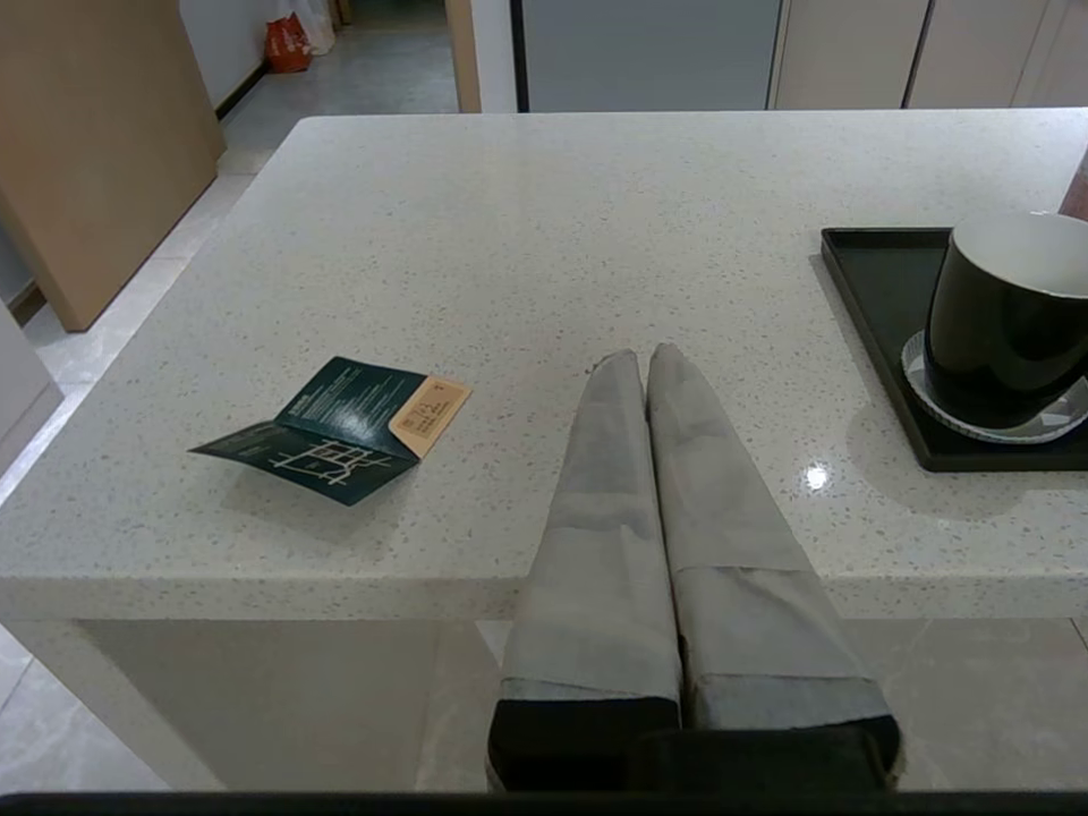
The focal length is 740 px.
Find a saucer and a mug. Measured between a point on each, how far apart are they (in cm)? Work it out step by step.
Saucer: at (1060, 417), depth ≈ 39.9 cm
Mug: at (1045, 292), depth ≈ 33.8 cm
Difference in the image plane ≈ 7.4 cm
Depth difference = 39.9 − 33.8 = 6.1 cm
Straight-line distance = √(difference in the image plane² + depth difference²) = √(7.4² + 6.1²) = 9.6 cm
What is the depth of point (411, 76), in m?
3.719
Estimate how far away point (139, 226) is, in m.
2.300
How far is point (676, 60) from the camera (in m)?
1.865
